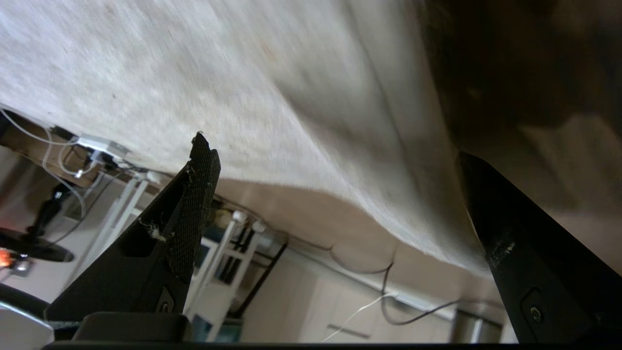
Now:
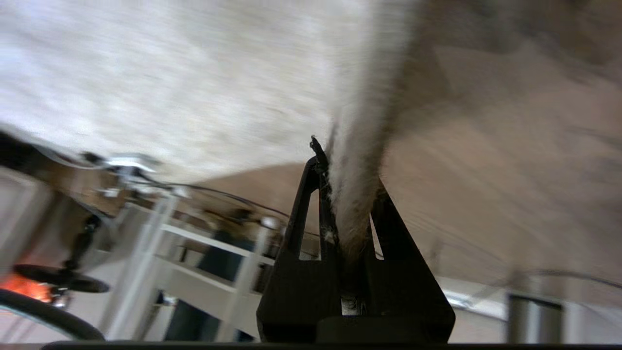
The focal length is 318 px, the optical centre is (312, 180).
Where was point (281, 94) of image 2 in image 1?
[237, 136]
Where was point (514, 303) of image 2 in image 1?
[460, 315]
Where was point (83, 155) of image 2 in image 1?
[55, 130]
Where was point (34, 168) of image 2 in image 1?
[2, 134]
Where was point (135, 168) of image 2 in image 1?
[103, 154]
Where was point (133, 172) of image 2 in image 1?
[101, 157]
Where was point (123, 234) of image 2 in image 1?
[95, 204]
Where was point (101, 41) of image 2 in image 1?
[61, 59]
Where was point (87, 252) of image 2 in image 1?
[54, 219]
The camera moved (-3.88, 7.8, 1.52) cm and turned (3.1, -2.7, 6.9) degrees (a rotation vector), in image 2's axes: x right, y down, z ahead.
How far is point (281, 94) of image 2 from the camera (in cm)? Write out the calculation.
In image 1: (237, 136)
Lens distortion: small
Corrected for the turn = (237, 136) rotated by (-3.1, 2.7, -6.9) degrees = (249, 162)
Shift in y = 162 - 94 = 68 px
Pixels from centre = 162 - 180 = -18 px
Depth = (focal length × move down - pixels from centre × move ahead) / shift = (318 × 7.8 - (-18) × 1.52) / 68 = (2480.4 - (-27.36)) / 68 = 2507.76 / 68 = 36.9 cm
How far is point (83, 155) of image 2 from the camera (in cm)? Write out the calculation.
In image 1: (55, 130)
Lens distortion: small
Corrected for the turn = (55, 130) rotated by (-3.1, 2.7, -6.9) degrees = (77, 178)
Shift in y = 178 - 155 = 23 px
Pixels from centre = 178 - 180 = -2 px
Depth = (focal length × move down - pixels from centre × move ahead) / shift = (318 × 7.8 - (-2) × 1.52) / 23 = (2480.4 - (-3.04)) / 23 = 2483.44 / 23 = 108.0 cm
